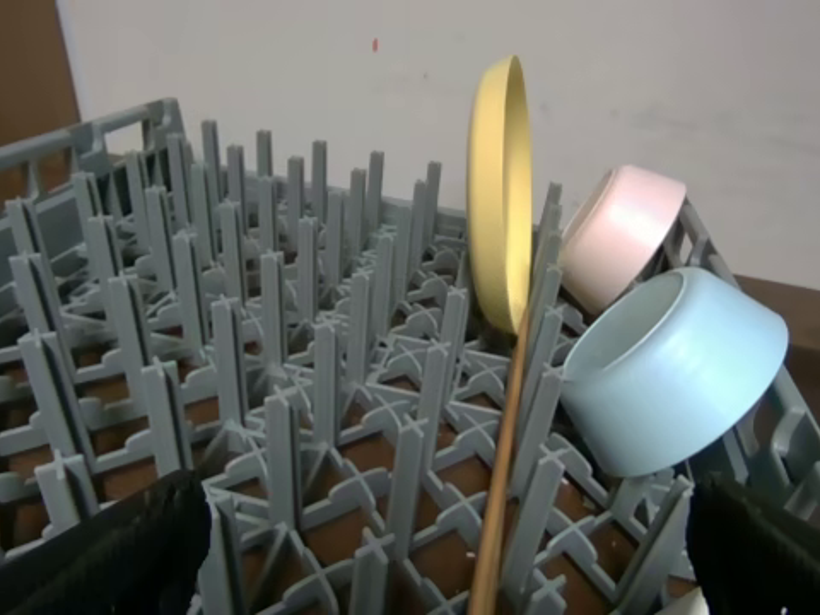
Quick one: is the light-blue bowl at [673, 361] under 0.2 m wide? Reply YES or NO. YES
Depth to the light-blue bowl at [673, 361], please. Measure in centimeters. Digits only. 24.1
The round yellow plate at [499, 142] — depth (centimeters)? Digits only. 29.3
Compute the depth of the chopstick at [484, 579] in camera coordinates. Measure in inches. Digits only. 8.8
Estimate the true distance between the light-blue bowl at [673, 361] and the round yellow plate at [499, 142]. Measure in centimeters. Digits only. 14.1
